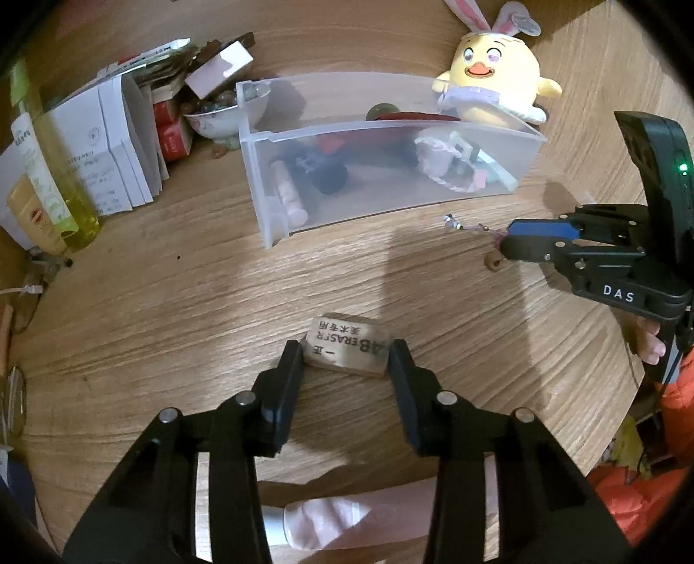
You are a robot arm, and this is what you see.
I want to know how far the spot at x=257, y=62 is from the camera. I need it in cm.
24.8 centimetres
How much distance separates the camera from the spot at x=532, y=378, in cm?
12.1 centimetres
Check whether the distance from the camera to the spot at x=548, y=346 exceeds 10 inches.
nope
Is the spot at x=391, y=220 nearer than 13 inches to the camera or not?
yep
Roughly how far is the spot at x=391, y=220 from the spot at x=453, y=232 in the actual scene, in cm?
4.8 centimetres
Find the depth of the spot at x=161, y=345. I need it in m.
0.124 metres
